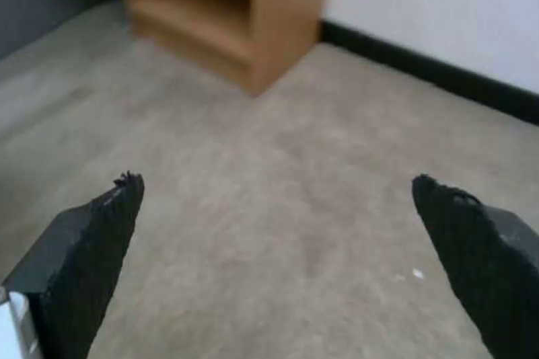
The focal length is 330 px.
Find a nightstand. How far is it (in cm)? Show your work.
Pixel: (231, 4)
Edge pixels: (131, 20), (319, 20)
Span in pixels = 319 − 131 = 188 px
Real span ≈ 49.1 cm
Depth = focal length × real span ÷ span in pixels = 330 × 49.1 ÷ 188 = 86.2 cm
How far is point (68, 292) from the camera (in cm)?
7.8
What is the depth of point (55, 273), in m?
0.074
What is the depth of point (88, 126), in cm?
62.0
